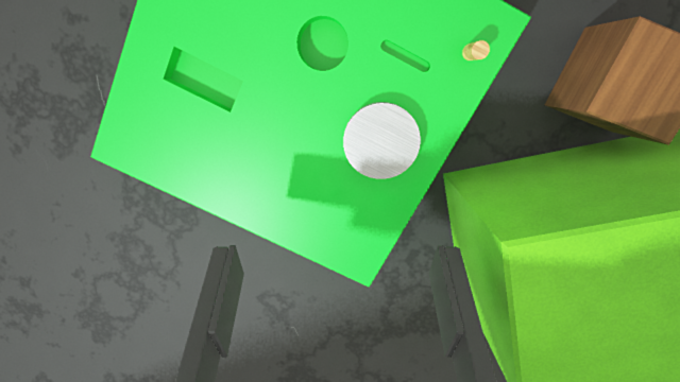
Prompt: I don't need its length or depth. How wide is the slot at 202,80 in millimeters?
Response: 13 millimeters.

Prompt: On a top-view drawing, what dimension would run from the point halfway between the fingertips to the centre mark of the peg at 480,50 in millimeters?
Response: 80 millimeters.

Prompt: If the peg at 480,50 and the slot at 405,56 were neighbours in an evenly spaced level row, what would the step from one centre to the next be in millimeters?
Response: 23 millimeters.

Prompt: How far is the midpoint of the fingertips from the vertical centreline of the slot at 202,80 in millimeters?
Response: 76 millimeters.

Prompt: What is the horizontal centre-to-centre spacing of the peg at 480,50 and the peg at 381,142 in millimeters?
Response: 44 millimeters.

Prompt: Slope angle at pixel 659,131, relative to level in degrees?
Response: 0 deg.

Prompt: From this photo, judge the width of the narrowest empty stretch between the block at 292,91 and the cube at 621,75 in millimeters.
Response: 29 millimeters.

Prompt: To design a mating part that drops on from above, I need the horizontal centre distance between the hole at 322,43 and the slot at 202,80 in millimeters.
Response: 47 millimeters.

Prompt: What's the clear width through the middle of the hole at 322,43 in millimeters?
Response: 19 millimeters.

